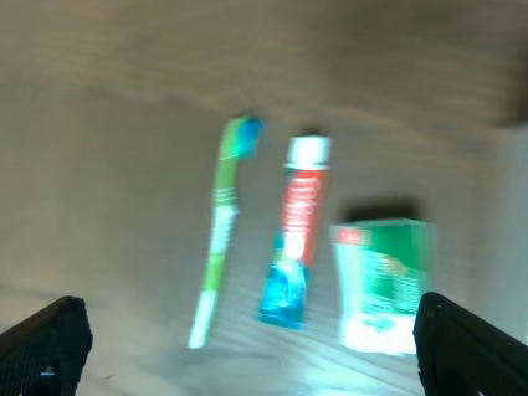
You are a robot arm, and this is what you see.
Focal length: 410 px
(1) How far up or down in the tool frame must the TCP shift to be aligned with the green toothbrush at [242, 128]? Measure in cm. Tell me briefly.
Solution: Move the gripper 3.5 cm down.
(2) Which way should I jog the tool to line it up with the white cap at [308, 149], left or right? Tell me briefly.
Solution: Pretty sure it's right.
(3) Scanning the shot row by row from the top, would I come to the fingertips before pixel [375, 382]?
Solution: Yes.
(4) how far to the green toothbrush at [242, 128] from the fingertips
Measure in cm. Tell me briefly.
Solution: The fingertips are 23.2 cm from the green toothbrush at [242, 128].
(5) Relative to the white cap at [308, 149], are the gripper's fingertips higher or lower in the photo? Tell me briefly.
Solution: The gripper's fingertips are lower in the photo.
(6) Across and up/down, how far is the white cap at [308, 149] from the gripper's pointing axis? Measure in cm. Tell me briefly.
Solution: Move the gripper 4.8 cm right and 3.9 cm down.
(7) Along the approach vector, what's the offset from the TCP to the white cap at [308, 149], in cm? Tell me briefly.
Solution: Roughly 19.6 cm ahead of the tips.
